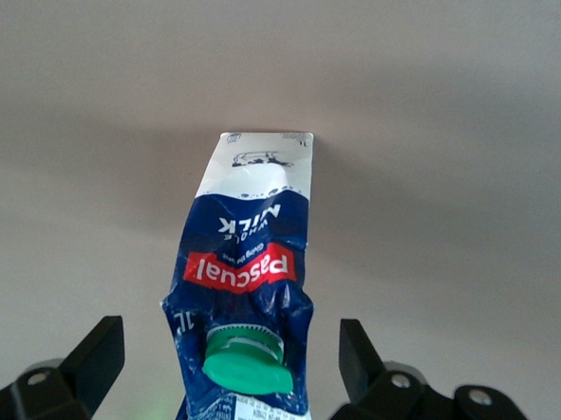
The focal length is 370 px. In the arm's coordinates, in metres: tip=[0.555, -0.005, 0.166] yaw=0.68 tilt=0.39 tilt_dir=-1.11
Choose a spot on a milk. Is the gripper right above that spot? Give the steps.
Milk: at (248, 248)
Going straight down, the gripper lands at: (235, 327)
Gap right in the picture ≈ 0.005 m
Gap up in the picture ≈ 0.028 m
Picture right, in the arm's axes = (cos(yaw), sin(yaw)) = (cos(0.68), sin(0.68)) = (0.778, 0.629)
Picture up, in the arm's axes = (-sin(yaw), cos(yaw)) = (-0.629, 0.778)
Move = gap right × picture right + gap up × picture up = 0.005 × (0.778, 0.629) + 0.028 × (-0.629, 0.778) = (-0.014, 0.025) m
Goal = tip + move = (0.555, -0.005) + (-0.014, 0.025) = (0.541, 0.020) m
Length of the move = √((-0.014)² + 0.025²) = 0.029 m
Lined up (within 0.02 m)? 0.029 ≥ 0.02, so no
